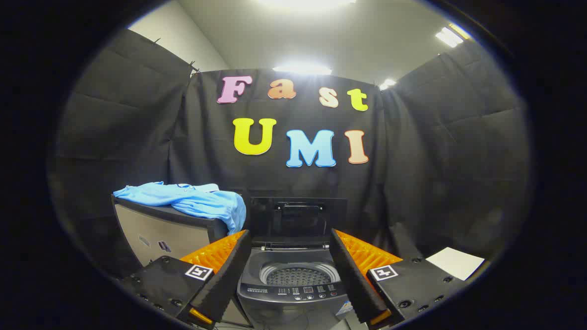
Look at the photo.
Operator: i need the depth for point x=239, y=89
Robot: 1138 mm
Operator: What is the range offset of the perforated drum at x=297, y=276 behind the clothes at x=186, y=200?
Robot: 192 mm
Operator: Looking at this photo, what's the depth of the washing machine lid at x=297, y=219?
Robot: 542 mm
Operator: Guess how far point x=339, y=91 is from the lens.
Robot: 1264 mm
